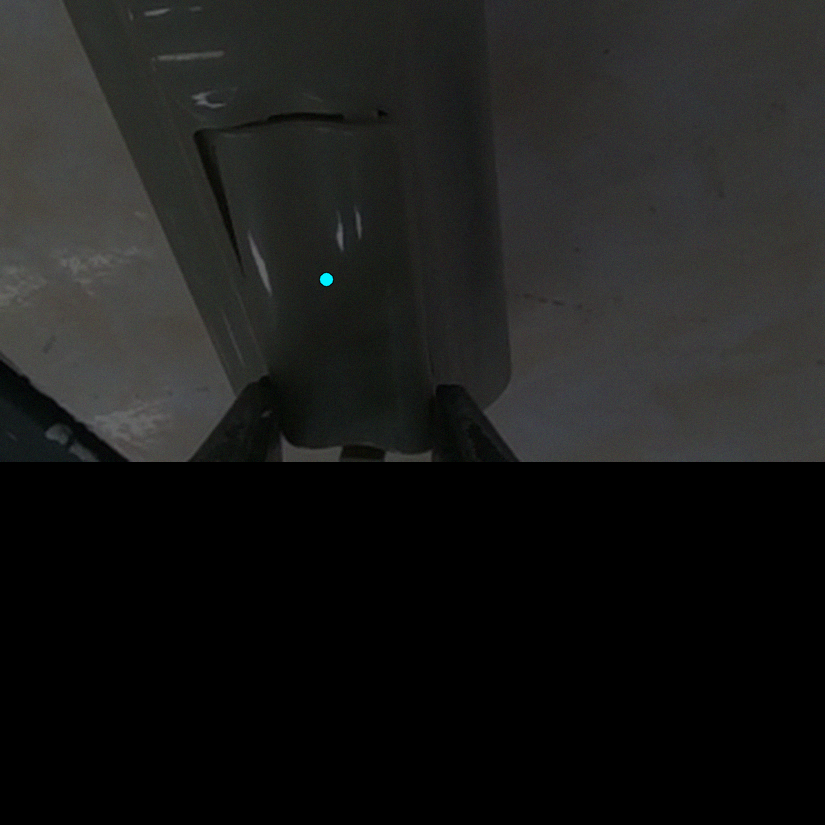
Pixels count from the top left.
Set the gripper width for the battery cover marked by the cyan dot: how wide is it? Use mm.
23
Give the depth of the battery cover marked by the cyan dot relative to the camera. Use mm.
129
